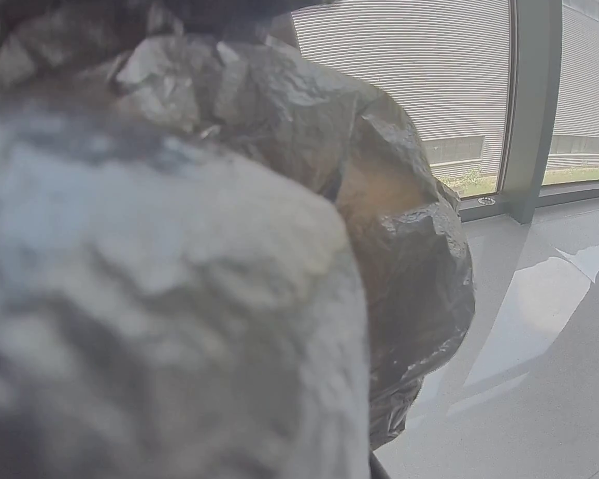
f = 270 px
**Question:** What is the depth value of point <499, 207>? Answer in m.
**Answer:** 0.922m

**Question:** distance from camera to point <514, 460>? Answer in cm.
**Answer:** 29.1cm

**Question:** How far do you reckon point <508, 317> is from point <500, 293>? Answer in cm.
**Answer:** 9.3cm

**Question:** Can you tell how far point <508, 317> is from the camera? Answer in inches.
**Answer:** 22.1in

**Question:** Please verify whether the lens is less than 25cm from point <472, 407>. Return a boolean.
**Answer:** false

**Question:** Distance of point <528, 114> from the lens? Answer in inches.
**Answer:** 28.2in

